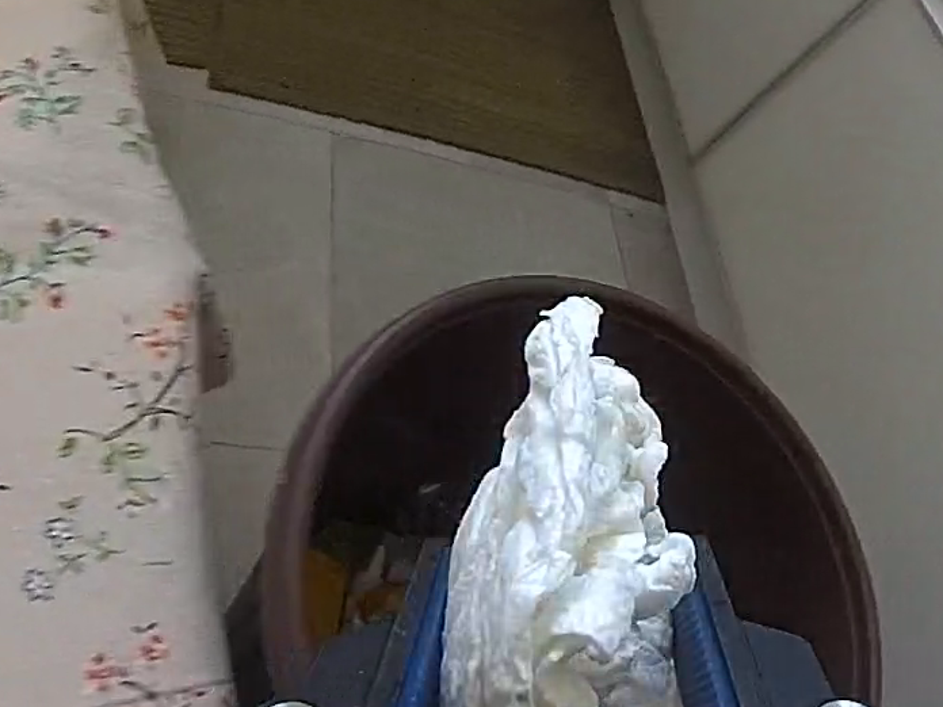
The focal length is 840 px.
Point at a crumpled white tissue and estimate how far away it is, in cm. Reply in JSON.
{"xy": [573, 550], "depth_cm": 10.3}
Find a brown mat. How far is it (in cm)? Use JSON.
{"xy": [417, 8], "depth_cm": 81.4}
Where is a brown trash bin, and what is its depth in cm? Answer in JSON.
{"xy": [797, 469], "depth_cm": 36.0}
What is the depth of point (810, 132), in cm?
65.8
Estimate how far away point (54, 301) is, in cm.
23.9
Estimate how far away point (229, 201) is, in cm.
59.4
